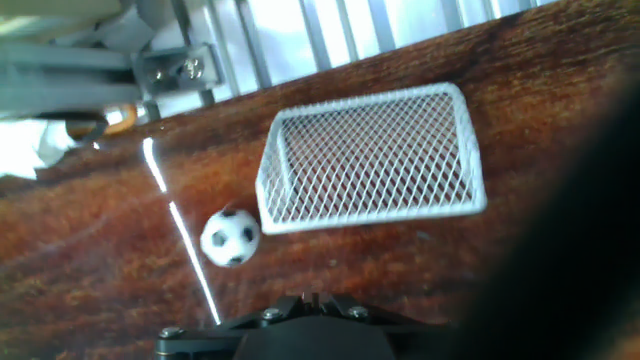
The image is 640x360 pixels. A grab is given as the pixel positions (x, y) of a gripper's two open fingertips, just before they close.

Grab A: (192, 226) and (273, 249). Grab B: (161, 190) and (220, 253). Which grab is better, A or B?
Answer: A

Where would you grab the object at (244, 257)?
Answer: [[202, 204], [263, 265]]

